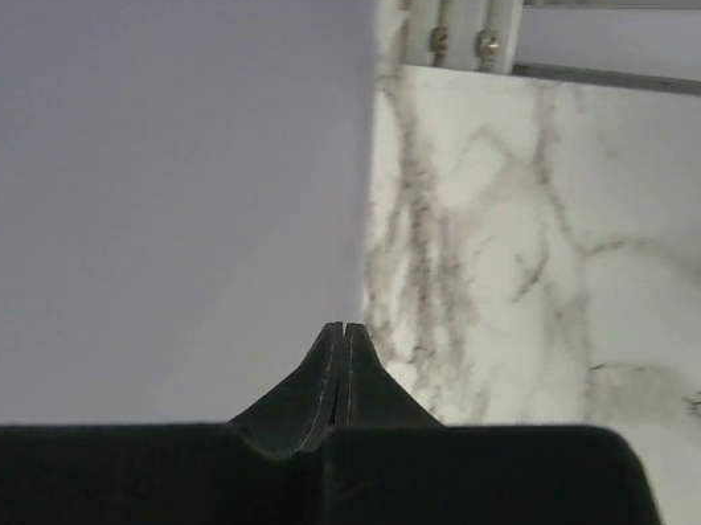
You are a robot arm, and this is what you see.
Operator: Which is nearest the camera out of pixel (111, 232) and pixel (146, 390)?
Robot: Pixel (111, 232)
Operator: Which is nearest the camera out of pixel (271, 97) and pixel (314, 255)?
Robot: Pixel (271, 97)
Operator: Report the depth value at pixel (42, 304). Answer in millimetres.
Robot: 218 mm
